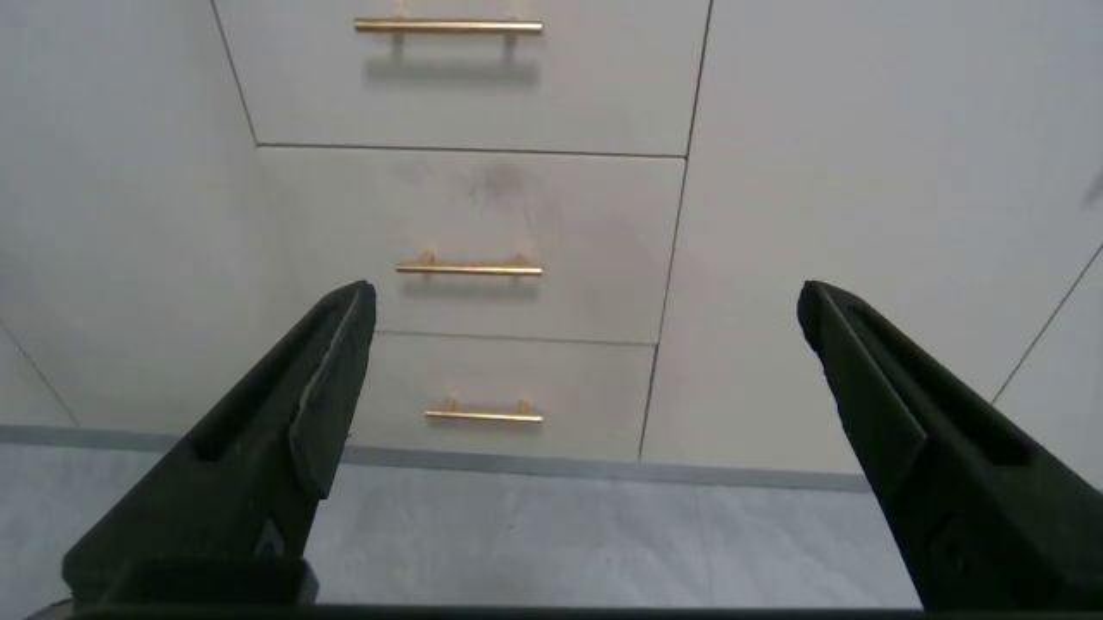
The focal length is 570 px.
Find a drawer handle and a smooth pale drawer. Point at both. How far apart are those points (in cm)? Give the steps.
Drawer handle: at (492, 415), depth ≈ 73.0 cm
Smooth pale drawer: at (583, 88), depth ≈ 49.0 cm
Offset across the image ≈ 34.6 cm
Depth offset = 73.0 − 49.0 = 24.0 cm
Distance = √(offset across the image² + depth offset²) = √(34.6² + 24.0²) = 42.1 cm
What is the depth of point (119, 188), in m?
0.58
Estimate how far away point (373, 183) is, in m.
0.56
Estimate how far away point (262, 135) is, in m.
0.53
